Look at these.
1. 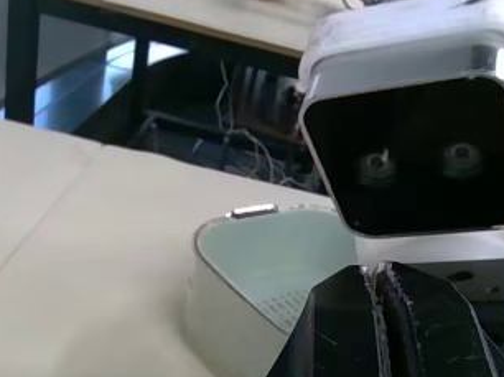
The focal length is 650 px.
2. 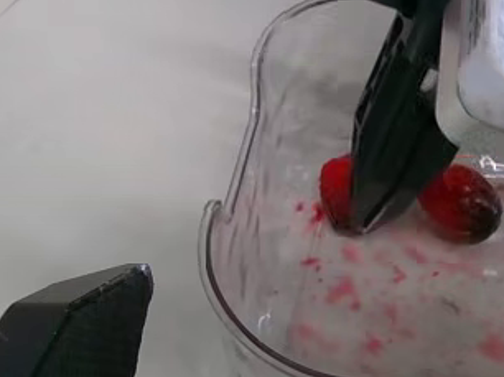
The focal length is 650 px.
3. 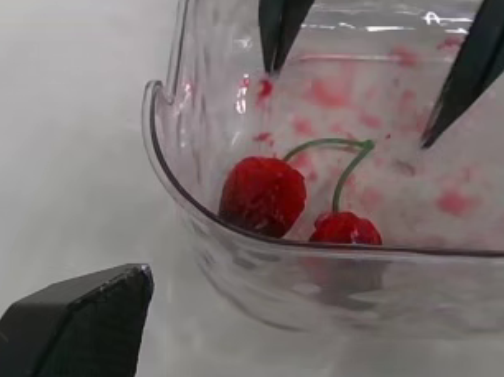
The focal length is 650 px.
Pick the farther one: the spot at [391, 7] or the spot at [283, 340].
Of the spot at [391, 7] and the spot at [283, 340], the one with the larger depth is the spot at [391, 7].
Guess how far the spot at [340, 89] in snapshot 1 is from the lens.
The camera depth at the spot at [340, 89] in snapshot 1 is 12.0 centimetres.
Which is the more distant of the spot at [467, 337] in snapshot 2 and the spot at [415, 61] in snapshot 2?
Given the spot at [467, 337] in snapshot 2 and the spot at [415, 61] in snapshot 2, the farther one from the lens is the spot at [467, 337] in snapshot 2.
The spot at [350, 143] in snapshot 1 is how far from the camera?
The spot at [350, 143] in snapshot 1 sits 12.7 centimetres from the camera.
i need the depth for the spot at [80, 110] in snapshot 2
The range from the camera to the spot at [80, 110] in snapshot 2 is 29.7 centimetres.
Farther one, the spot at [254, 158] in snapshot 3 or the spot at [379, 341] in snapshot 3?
Out of the spot at [254, 158] in snapshot 3 and the spot at [379, 341] in snapshot 3, the one further from the camera is the spot at [254, 158] in snapshot 3.
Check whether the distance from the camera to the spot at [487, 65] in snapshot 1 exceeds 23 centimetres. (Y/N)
N
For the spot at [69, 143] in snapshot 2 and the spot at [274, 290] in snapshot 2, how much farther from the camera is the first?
Depth-wise, the spot at [69, 143] in snapshot 2 exceeds the spot at [274, 290] in snapshot 2 by 4.9 centimetres.
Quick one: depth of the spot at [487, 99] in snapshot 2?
The spot at [487, 99] in snapshot 2 appears at a camera distance of 10.8 centimetres.
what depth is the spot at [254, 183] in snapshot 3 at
Seen from the camera, the spot at [254, 183] in snapshot 3 lies at a depth of 22.9 centimetres.
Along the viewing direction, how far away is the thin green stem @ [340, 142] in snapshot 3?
The camera sees the thin green stem @ [340, 142] in snapshot 3 at a depth of 24.0 centimetres.
